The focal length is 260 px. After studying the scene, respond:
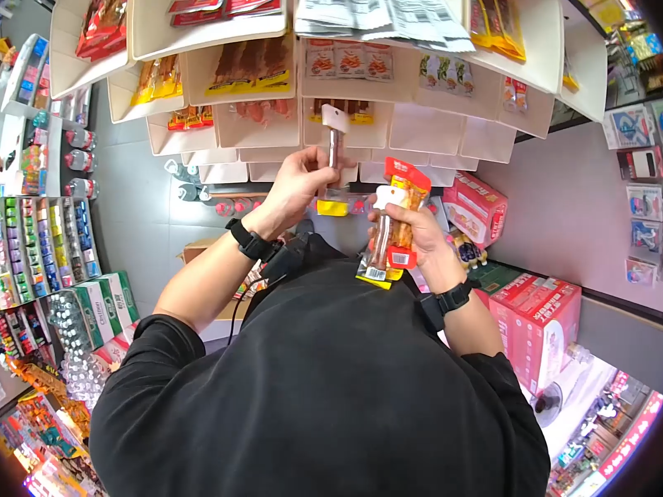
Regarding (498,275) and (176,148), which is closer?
(176,148)

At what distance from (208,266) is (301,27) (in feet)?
1.06

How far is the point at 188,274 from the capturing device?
0.32m

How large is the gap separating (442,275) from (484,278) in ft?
3.03

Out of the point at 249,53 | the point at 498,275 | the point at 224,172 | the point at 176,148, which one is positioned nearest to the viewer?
the point at 249,53

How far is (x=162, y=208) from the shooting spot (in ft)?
4.17

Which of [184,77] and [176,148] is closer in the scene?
[184,77]

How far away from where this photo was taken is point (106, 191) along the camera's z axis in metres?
1.22

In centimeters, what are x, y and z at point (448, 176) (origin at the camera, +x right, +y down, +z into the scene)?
(50.8, -29.6, 97.5)

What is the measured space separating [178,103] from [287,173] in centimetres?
39.1

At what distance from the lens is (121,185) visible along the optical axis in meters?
1.23

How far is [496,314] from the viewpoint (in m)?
0.92

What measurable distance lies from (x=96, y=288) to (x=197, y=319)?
132.1 cm

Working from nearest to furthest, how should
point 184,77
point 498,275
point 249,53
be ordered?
1. point 184,77
2. point 249,53
3. point 498,275

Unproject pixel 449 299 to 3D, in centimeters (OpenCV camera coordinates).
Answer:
(19.7, 8.8, 38.6)

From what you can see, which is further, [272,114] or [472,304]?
[272,114]

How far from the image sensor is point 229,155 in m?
0.76

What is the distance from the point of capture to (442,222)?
1.25 meters

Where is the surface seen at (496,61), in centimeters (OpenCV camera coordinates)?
(28.2, -29.6, 26.6)

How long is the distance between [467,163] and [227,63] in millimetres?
817

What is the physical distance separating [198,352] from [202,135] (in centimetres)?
59.3

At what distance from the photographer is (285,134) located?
0.64 m

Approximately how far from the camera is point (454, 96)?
46.9 centimetres
